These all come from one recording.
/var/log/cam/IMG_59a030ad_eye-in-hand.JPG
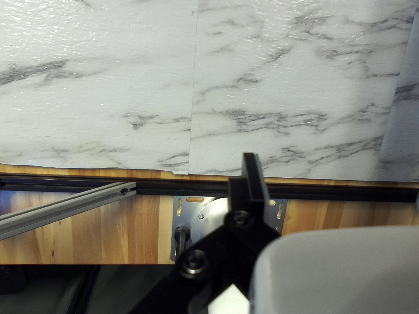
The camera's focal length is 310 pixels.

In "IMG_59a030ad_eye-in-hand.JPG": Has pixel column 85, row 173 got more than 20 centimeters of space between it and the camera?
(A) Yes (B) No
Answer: A
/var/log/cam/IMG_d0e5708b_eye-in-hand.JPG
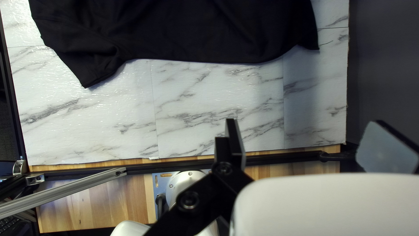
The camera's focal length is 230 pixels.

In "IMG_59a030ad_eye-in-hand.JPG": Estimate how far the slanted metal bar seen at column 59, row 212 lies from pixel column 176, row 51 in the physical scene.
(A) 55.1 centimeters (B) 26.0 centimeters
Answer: B
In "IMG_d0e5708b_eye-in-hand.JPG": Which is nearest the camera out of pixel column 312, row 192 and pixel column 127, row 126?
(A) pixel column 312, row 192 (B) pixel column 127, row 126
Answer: A
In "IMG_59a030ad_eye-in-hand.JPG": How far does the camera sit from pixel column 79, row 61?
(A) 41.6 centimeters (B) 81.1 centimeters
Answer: A
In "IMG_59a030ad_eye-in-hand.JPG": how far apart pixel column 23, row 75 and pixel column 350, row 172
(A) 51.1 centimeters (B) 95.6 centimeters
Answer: A
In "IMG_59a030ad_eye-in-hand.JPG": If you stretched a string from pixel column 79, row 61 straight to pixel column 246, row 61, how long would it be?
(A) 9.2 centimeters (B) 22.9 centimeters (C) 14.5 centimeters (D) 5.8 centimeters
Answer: B
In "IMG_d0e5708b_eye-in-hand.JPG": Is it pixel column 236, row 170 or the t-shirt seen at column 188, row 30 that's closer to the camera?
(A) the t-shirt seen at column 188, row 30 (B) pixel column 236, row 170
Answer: B
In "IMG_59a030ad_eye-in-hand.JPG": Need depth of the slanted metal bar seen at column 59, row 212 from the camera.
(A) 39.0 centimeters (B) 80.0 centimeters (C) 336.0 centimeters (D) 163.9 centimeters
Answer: A
